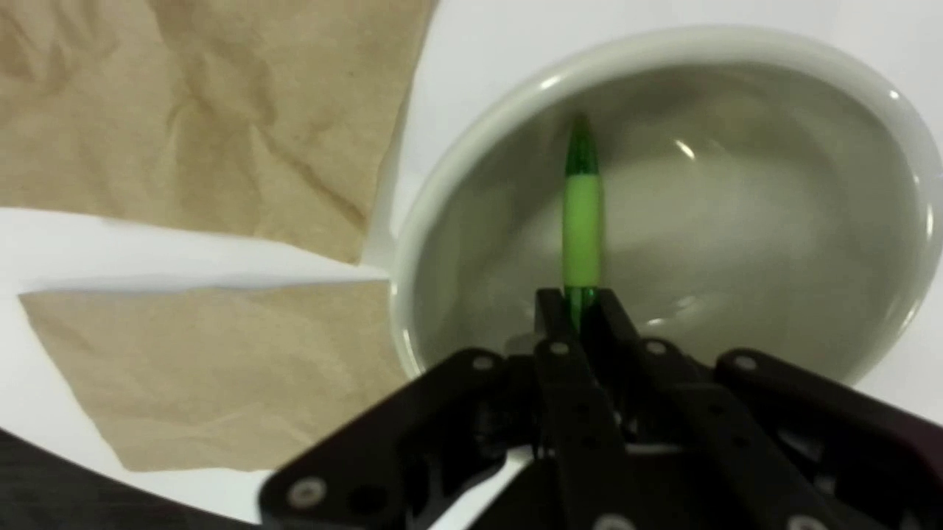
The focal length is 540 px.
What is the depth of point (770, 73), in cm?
13.2
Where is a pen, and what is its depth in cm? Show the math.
Pixel: (582, 228)
Opposite edges: (582, 115), (582, 317)
Size in pixels = 317 - 115 = 202 px
Physical size ≈ 5.9 cm
Distance = focal length · physical size / size in pixels = 540 · 5.9 / 202 = 15.8 cm
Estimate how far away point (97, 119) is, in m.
0.152
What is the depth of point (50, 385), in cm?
22.5
